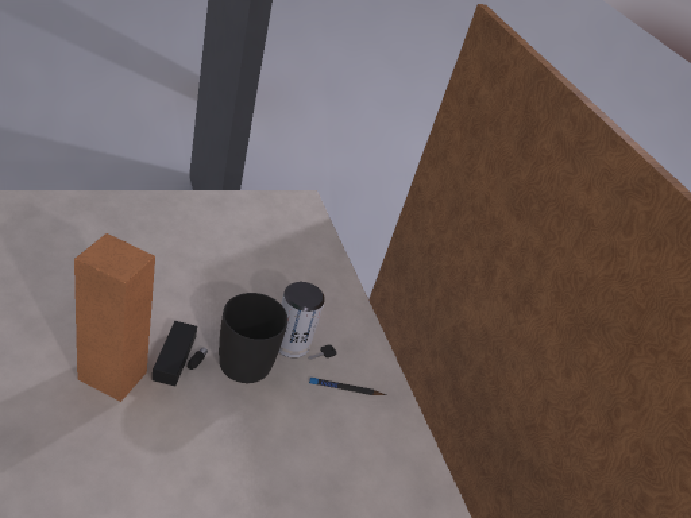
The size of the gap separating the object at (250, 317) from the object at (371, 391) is 6 cm.
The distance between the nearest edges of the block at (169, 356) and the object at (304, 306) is 13 cm.
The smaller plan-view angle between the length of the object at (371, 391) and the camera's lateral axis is 3°.
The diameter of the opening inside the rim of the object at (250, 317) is 9 cm.
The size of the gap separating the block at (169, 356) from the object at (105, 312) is 1 cm.
